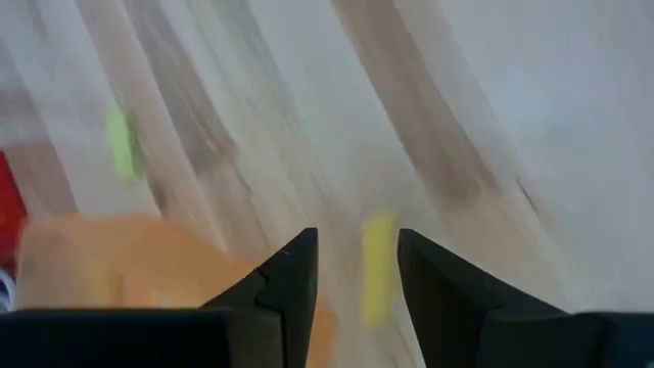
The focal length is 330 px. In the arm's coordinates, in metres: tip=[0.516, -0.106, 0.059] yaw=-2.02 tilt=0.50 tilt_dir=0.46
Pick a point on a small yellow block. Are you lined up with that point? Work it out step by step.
Small yellow block: at (377, 267)
Going straight down, the gripper lands at: (397, 216)
Gap right in the image ≈ -0.010 m
Gap up in the image ≈ -0.027 m
Image right, in the arm's axes = (cos(yaw), sin(yaw)) = (cos(-2.02), sin(-2.02)) = (-0.434, -0.901)
Image up, in the arm's axes = (-sin(yaw), cos(yaw)) = (0.901, -0.434)
Move = gap right * image right + gap up * image up = -0.010 * (-0.434, -0.901) + (-0.027) * (0.901, -0.434) = (-0.020, 0.021) m
Target = tip + move = (0.516, -0.106) + (-0.020, 0.021) = (0.496, -0.085) m
Distance to move = sqrt((-0.020)^2 + 0.021^2) = 0.029 m
Lined up (within 0.02 m)? 0.029 >= 0.02, so no
